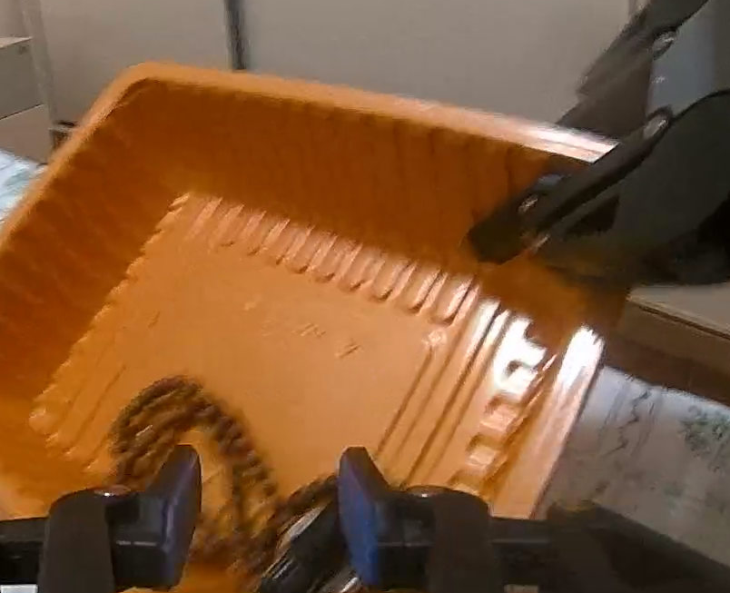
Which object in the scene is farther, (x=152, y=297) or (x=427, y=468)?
(x=152, y=297)

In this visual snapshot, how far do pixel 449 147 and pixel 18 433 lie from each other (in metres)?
0.225

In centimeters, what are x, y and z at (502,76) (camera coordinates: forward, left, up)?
(113.0, -24.8, 38.2)

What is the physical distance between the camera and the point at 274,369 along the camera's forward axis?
0.284 metres

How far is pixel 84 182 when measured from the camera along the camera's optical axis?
31.2 centimetres

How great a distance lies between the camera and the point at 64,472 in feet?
0.846

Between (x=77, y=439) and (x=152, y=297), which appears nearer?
(x=77, y=439)

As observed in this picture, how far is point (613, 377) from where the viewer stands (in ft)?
1.061

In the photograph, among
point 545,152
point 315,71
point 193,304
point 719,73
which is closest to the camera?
point 719,73

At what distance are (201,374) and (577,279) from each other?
0.569 ft

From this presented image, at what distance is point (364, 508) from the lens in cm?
10.7

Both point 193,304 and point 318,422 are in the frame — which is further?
point 193,304

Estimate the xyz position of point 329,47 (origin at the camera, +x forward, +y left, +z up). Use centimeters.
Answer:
(129.9, 6.3, 50.0)

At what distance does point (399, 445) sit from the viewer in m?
0.250

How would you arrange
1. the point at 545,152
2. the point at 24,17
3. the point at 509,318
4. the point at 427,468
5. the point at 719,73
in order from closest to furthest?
the point at 719,73 → the point at 545,152 → the point at 427,468 → the point at 509,318 → the point at 24,17

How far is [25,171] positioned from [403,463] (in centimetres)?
51.4

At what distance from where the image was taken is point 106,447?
28.2 centimetres

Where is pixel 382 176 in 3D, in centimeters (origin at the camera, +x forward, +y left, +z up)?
(27.6, -0.8, 4.9)

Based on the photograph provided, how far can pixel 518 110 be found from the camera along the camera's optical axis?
3.752 ft

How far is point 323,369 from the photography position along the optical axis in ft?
0.912

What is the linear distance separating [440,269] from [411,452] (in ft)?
0.265

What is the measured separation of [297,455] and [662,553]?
19.2 centimetres

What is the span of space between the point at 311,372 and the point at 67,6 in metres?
1.837
